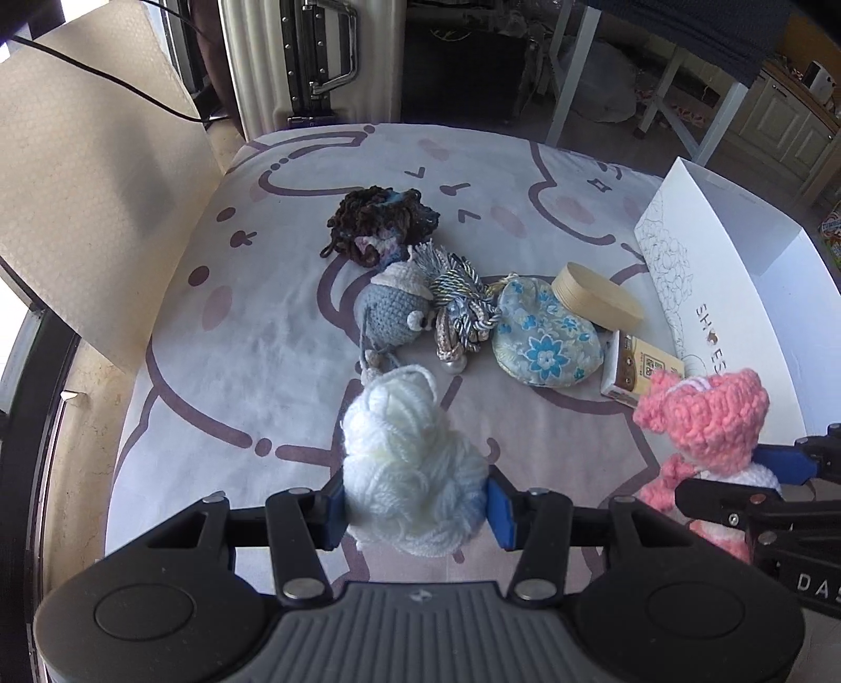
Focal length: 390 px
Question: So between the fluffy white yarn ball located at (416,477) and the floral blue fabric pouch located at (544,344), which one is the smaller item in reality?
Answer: the fluffy white yarn ball

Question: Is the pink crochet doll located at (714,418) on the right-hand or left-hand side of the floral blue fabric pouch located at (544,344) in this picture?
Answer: right

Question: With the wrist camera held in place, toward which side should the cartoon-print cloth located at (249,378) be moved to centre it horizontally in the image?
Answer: right

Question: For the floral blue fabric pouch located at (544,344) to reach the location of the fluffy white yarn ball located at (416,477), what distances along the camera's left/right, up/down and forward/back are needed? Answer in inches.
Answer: left: 3.6 inches, down: 2.2 inches and back: 6.0 inches

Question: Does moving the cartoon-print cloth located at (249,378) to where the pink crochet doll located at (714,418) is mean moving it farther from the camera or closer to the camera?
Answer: closer

